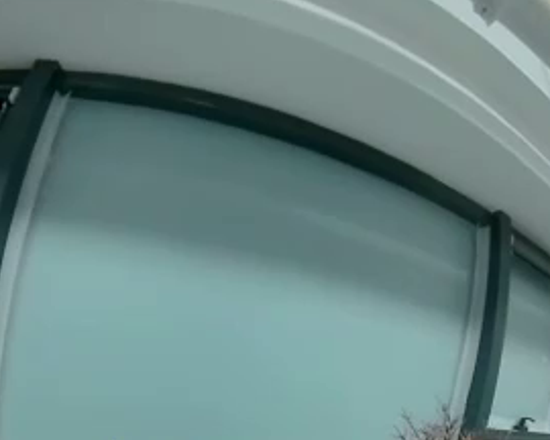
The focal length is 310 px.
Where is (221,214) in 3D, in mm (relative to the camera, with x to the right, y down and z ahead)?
(-151, -18, 892)

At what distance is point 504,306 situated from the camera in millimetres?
1063

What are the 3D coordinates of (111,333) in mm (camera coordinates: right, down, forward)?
(-426, 271, 690)

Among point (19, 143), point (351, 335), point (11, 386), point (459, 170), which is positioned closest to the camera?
point (11, 386)

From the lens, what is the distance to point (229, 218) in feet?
2.940

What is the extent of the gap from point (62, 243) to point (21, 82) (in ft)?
1.719

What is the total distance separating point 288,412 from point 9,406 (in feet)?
2.657

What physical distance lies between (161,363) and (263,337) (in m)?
0.294

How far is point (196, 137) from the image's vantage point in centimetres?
95.1

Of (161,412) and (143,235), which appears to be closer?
(161,412)

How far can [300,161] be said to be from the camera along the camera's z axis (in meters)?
1.035

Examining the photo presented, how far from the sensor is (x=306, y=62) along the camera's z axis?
81.2 cm

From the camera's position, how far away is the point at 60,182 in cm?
78.3

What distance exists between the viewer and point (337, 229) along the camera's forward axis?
1.000 m

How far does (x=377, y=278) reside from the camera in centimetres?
99.7

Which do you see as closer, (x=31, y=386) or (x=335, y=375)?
(x=31, y=386)

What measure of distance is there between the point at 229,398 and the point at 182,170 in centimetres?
66.6

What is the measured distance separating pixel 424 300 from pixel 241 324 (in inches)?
26.16

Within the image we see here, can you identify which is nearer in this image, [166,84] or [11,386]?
[11,386]

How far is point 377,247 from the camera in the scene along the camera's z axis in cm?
103.2

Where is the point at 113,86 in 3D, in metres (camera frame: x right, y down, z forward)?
(-0.446, -0.421, 0.868)

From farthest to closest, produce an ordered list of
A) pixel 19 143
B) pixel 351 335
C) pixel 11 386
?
pixel 351 335 → pixel 19 143 → pixel 11 386

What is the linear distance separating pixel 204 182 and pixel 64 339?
0.588 m
